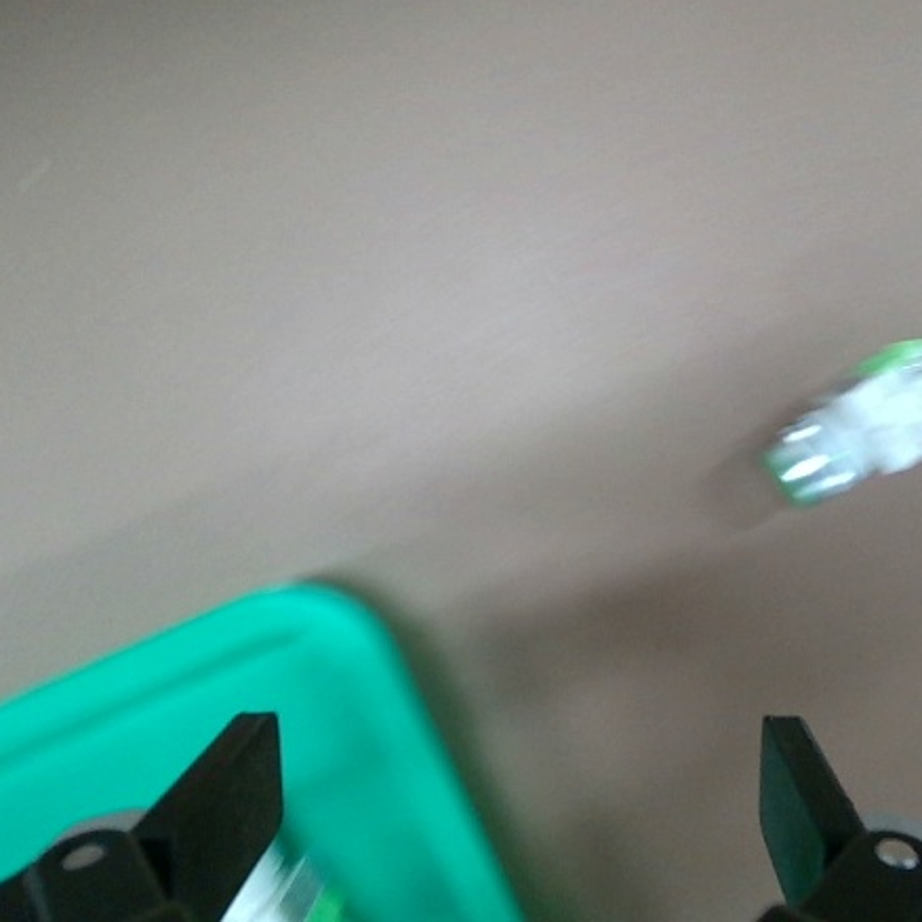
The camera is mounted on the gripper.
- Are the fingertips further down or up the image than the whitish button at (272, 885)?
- In the image, the fingertips appear further up.
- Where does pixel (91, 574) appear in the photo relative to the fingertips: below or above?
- In the photo, pixel (91, 574) is above the fingertips.
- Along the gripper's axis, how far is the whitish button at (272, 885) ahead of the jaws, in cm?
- 11.2 cm along the approach axis.
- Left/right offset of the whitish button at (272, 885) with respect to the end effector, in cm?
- For the whitish button at (272, 885): 9.7 cm left.
